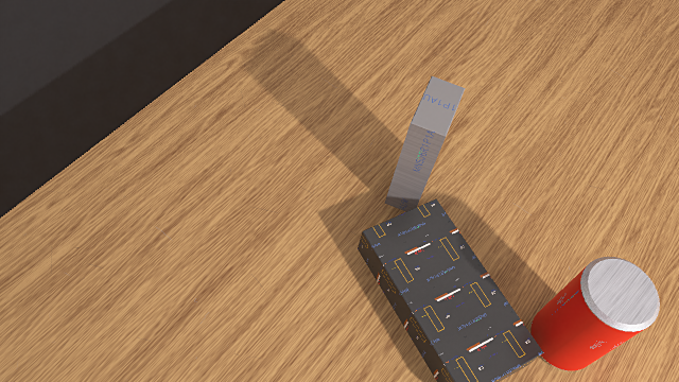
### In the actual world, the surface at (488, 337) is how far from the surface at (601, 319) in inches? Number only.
4

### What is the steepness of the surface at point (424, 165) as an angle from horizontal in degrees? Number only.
90

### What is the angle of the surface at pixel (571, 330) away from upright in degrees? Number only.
0

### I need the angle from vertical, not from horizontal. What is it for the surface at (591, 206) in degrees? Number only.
90

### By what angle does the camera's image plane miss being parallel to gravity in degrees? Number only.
58

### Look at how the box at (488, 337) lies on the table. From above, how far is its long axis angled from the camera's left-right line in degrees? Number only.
62

